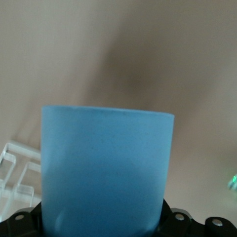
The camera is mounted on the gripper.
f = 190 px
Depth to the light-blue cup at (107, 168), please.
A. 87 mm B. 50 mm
A.
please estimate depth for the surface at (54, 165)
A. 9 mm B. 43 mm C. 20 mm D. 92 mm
D.
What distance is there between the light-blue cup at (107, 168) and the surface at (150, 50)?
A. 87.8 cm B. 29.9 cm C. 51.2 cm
B.
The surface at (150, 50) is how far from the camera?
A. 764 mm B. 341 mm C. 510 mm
B.
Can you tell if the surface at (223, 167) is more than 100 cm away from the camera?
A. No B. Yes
A.
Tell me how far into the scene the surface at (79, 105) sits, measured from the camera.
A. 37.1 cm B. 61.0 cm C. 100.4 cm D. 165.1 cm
A.
